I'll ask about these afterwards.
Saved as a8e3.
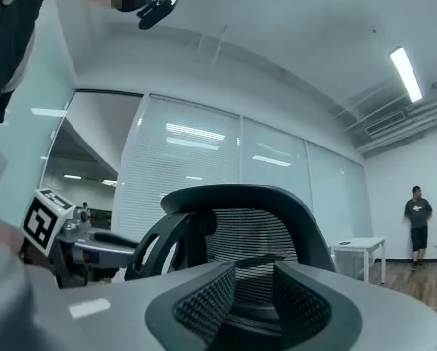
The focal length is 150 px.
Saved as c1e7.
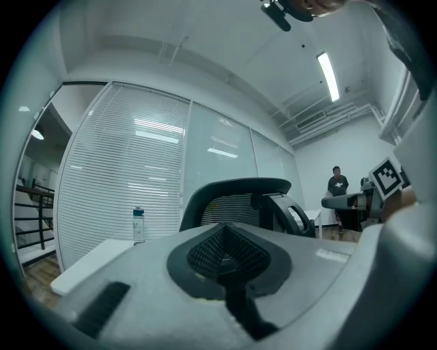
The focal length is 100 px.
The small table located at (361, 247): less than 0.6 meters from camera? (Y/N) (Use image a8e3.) N.
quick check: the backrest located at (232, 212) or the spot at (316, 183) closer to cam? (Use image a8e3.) backrest located at (232, 212)
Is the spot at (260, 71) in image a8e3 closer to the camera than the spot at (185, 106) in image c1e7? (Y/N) N.
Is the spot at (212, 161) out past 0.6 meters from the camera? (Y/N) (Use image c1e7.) Y.
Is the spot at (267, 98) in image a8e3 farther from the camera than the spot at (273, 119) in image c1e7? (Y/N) N.
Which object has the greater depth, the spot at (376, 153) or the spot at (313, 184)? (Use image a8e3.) spot at (376, 153)
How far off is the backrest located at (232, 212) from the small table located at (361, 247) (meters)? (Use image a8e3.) 2.09
